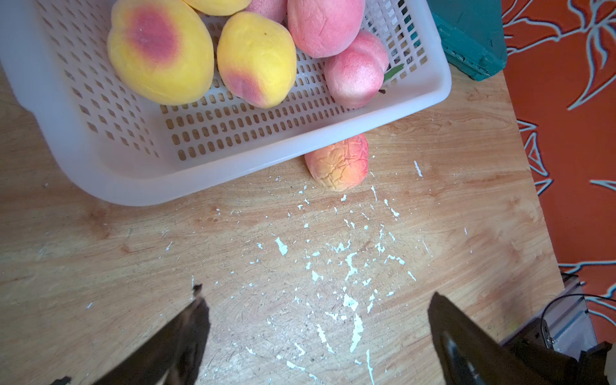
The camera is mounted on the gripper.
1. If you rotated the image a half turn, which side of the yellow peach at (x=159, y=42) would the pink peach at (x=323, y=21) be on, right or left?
Left
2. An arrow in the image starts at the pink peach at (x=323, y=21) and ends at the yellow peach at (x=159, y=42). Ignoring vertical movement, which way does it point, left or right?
Left
